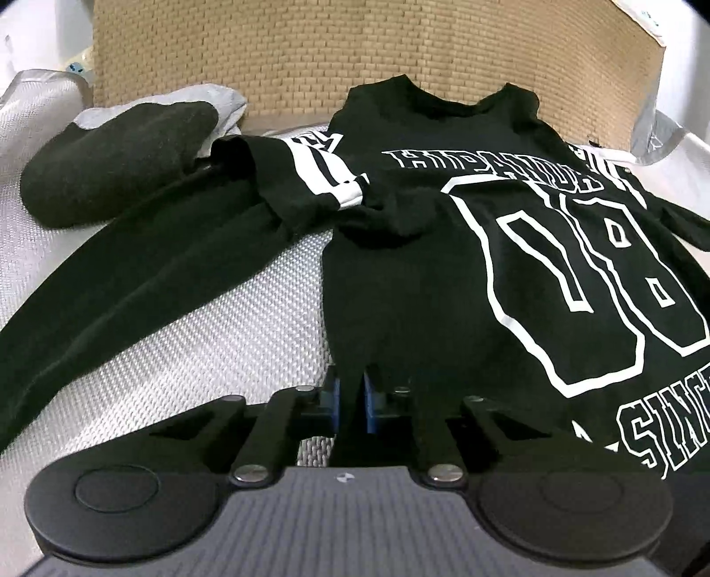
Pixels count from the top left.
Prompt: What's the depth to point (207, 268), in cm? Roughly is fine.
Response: I'd say 19 cm.

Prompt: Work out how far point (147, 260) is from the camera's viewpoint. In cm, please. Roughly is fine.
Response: It's about 18 cm away.

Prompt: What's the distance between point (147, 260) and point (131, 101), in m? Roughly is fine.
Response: I get 0.38 m.

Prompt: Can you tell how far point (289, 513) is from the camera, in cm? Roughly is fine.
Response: It's about 5 cm away.

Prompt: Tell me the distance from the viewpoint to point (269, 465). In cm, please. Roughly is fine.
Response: I'd say 6 cm.

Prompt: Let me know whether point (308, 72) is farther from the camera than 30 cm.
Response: Yes.

